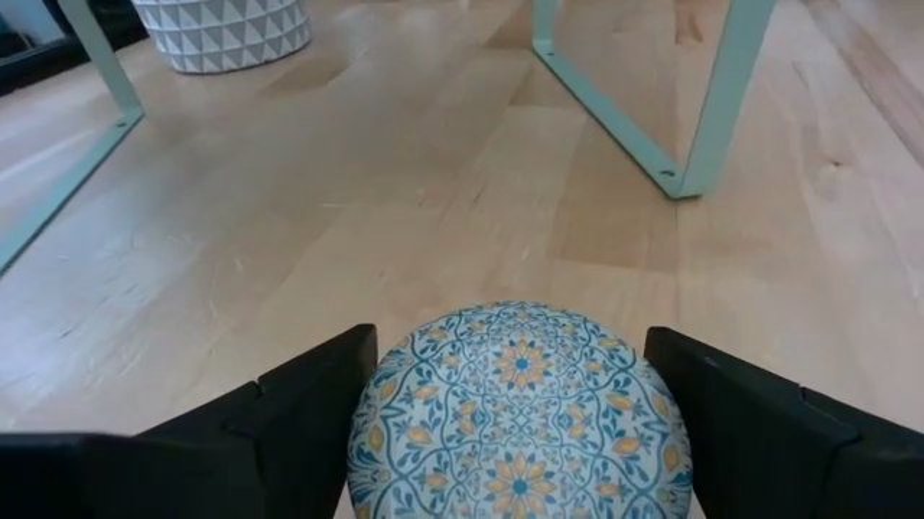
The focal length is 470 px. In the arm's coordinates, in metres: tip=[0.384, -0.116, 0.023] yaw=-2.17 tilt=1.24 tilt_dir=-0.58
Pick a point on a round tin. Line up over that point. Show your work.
Round tin: pixel (521, 404)
Spot straight below the gripper: (508, 416)
Gap right in the picture: about -0.001 m
Gap up in the picture: about -0.029 m (as if seen from straight overhead; perspective puts the point's pixel above the landing spot)
Picture right, in the arm's axes = (cos(yaw), sin(yaw)) = (cos(-2.17), sin(-2.17)) = (-0.564, -0.826)
Picture up, in the arm's axes = (-sin(yaw), cos(yaw)) = (0.826, -0.564)
Move = gap right * picture right + gap up * picture up = -0.001 * (-0.564, -0.826) + (-0.029) * (0.826, -0.564) = (-0.023, 0.017) m
Target = tip + move = (0.384, -0.116) + (-0.023, 0.017) = (0.361, -0.099) m
Length of the move = sqrt((-0.023)^2 + 0.017^2) = 0.029 m
Lined up already (within 0.02 m)? 0.029 >= 0.02, so no
